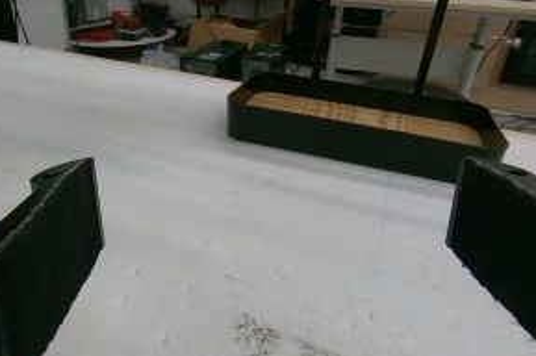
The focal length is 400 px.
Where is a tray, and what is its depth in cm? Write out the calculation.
Pixel: (284, 125)
Edge pixels: (231, 94), (505, 149)
Size in pixels = √((505 - 231)² + (149 - 94)²) = 279 px
Actual size ≈ 19.9 cm
Distance from the camera = focal length × actual size / size in pixels = 400 × 19.9 / 279 = 28.5 cm
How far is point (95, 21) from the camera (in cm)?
255.0
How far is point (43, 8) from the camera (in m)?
1.97
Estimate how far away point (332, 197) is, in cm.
25.3
